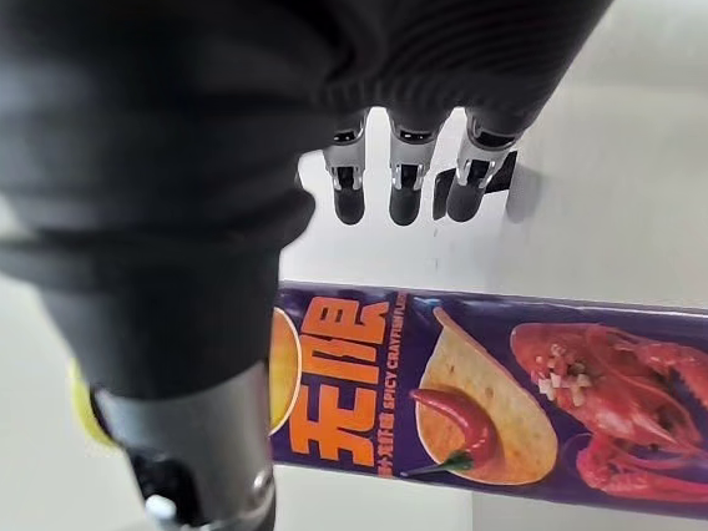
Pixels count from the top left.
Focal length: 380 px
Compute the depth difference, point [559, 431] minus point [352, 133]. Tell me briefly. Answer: Roughly -4.3 centimeters.
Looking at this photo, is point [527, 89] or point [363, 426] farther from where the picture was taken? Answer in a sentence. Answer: Point [363, 426] is the more distant one.
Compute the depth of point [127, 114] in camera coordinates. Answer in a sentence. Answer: The camera is 4.3 centimeters from point [127, 114].
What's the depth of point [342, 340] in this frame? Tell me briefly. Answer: Roughly 10.5 centimeters from the viewpoint.
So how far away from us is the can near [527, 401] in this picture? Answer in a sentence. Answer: It's 9.7 centimeters away.
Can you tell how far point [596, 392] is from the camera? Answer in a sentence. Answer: Its depth is about 9.4 centimeters.
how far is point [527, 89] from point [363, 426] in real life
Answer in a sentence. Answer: It comes to 8.9 centimeters.
